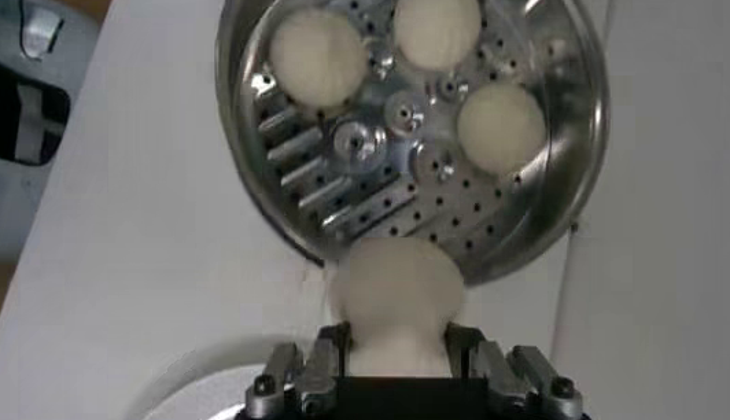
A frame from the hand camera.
[request] Hey, which is nearer the camera, pixel (501, 406) or pixel (678, 350)? Tell me briefly.
[reply] Going with pixel (501, 406).
[request] Is pixel (578, 223) nearer the camera than pixel (312, 76), or is it the reverse? Answer in a sentence.
[reply] Pixel (312, 76) is closer.
[request] How far away from the viewer does pixel (37, 254) sit? Answer in a sentence.
[reply] It's about 45.7 centimetres away.
[request] Depth to pixel (516, 181), please. Tell me briefly.
[reply] 40.6 centimetres.
[request] Give the depth of pixel (276, 73) relative to the camera. Tell me briefly.
[reply] Close to 35.9 centimetres.
